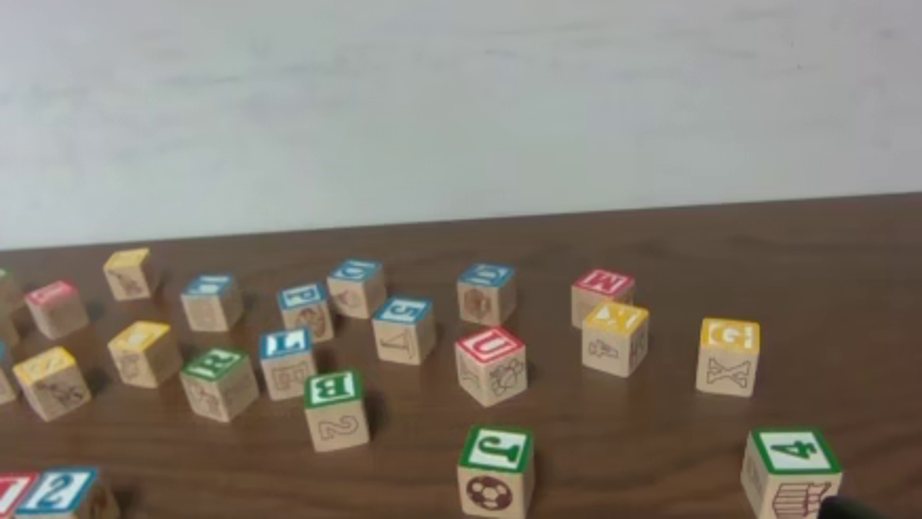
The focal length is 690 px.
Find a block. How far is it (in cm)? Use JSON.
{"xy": [792, 467], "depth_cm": 28.8}
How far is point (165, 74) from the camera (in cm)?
57.5
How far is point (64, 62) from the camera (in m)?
0.577
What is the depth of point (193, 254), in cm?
61.9
